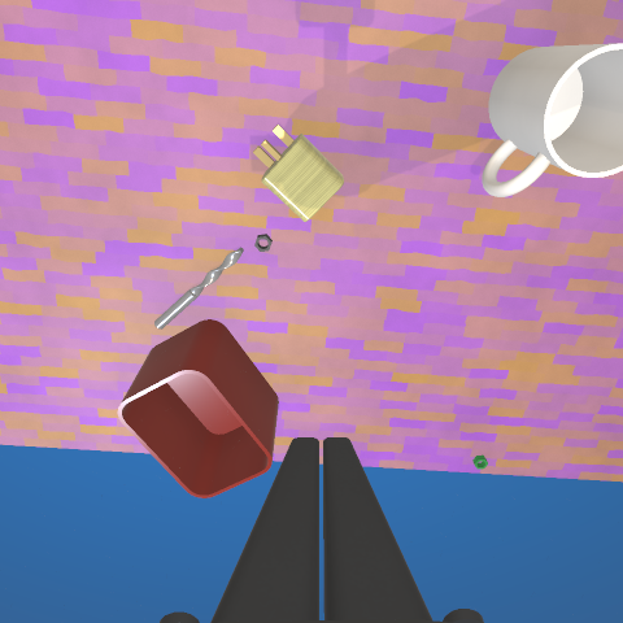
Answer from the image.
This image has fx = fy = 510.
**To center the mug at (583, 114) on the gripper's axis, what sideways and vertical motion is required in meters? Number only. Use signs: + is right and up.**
0.194, 0.047

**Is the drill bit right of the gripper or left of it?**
left

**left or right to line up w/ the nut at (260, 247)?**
left

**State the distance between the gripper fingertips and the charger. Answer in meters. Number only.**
0.289

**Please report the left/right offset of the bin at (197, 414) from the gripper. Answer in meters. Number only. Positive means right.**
-0.122

